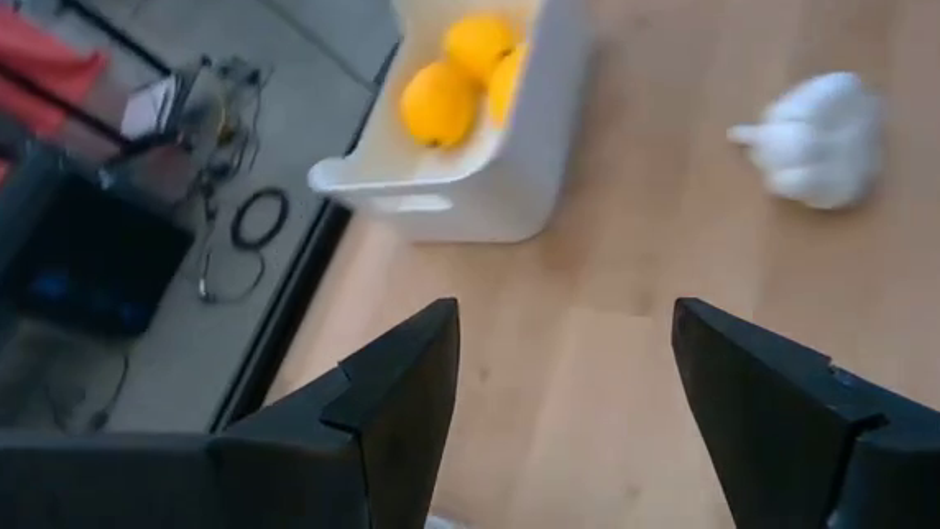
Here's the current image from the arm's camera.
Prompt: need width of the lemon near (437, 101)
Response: about 55 millimeters

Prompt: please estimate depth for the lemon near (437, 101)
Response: about 370 millimeters

